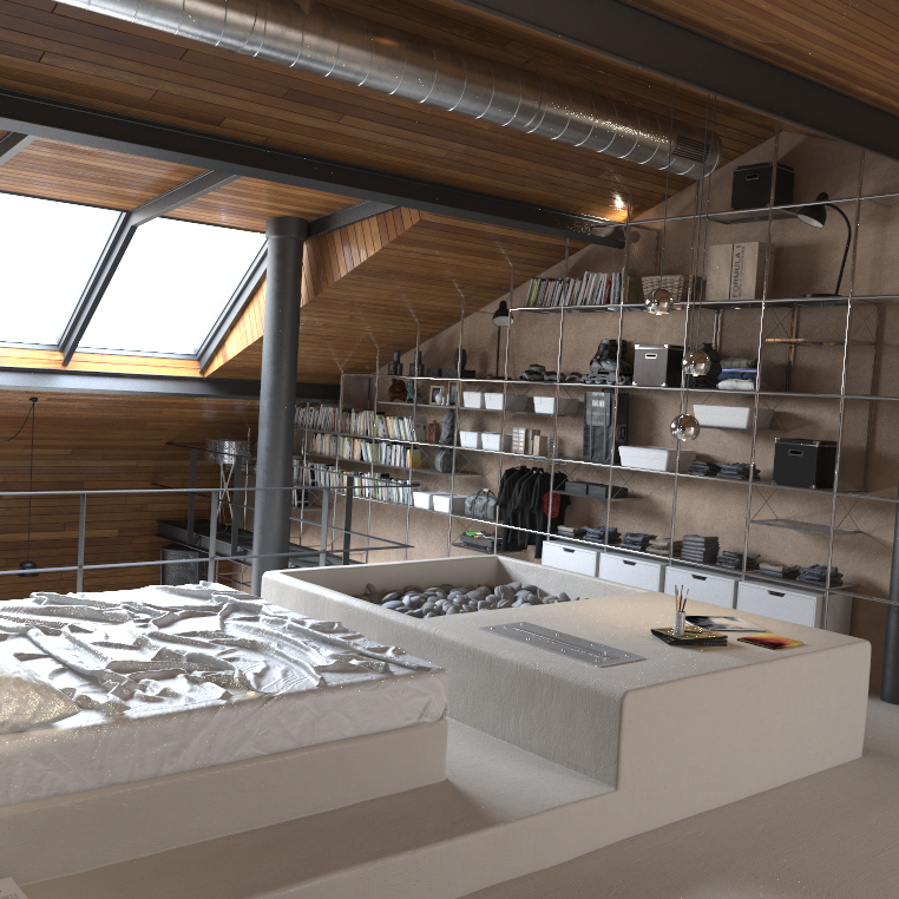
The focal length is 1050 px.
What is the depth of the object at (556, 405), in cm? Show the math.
Opposite edges: (533, 405), (578, 407)
Physical span ≈ 34.6 cm
Span in the image = √((578 − 533)² + (407 − 405)²) = 45 px
Distance from the camera = focal length × physical span ÷ span in the image = 1050 × 34.6 ÷ 45 = 807.3 cm
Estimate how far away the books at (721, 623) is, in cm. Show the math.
Opposite edges: (686, 623), (757, 625)
Physical span ≈ 35.0 cm
Span in the image = √((757 − 686)² + (625 − 623)²) = 71 px
Distance from the camera = focal length × physical span ÷ span in the image = 1050 × 35.0 ÷ 71 = 517.6 cm
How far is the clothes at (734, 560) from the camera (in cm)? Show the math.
Opposite edges: (717, 559), (756, 563)
Physical span ≈ 26.0 cm
Span in the image = √((756 − 717)² + (563 − 559)²) = 39 px
Distance from the camera = focal length × physical span ÷ span in the image = 1050 × 26.0 ÷ 39 = 700.0 cm
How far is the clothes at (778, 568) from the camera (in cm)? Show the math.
Opposite edges: (759, 566), (798, 569)
Physical span ≈ 25.0 cm
Span in the image = √((798 − 759)² + (569 − 566)²) = 39 px
Distance from the camera = focal length × physical span ÷ span in the image = 1050 × 25.0 ÷ 39 = 673.1 cm
